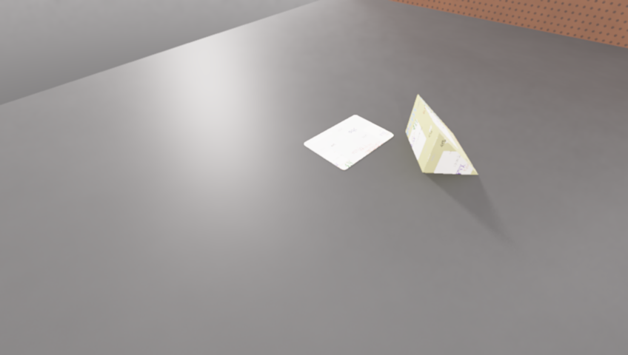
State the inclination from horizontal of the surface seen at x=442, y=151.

90 degrees.

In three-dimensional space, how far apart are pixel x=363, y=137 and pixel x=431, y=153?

3.0 inches.

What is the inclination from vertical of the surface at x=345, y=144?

90 degrees.

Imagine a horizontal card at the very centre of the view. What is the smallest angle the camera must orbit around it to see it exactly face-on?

47 degrees.

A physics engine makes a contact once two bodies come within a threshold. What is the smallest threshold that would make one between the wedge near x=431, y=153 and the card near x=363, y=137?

0.6 inches.

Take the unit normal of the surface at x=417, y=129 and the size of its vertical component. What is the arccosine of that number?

90 degrees.

